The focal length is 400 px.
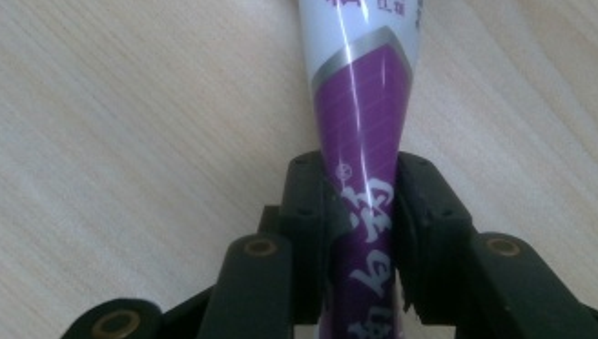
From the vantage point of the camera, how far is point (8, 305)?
0.124m

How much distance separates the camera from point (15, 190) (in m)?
0.122

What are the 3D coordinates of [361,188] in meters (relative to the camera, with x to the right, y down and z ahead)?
(0.013, 0.004, 0.080)

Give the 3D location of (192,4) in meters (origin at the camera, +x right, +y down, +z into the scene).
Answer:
(-0.032, -0.050, 0.119)

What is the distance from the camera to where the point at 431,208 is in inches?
2.87

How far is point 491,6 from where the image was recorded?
11.9 centimetres

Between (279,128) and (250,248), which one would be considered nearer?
(250,248)

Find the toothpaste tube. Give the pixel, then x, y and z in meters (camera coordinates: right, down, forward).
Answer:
(363, 75), at (0.013, -0.019, 0.077)

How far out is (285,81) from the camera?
12.1 centimetres

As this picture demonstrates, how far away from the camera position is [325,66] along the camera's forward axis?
0.262 ft

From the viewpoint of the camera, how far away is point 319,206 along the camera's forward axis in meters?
0.075

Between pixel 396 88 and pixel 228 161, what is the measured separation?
0.201 feet

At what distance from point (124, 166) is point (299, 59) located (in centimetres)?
6.2

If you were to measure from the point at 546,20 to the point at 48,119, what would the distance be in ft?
0.512

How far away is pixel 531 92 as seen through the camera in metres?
0.121

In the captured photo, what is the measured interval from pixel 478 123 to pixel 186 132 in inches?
3.56
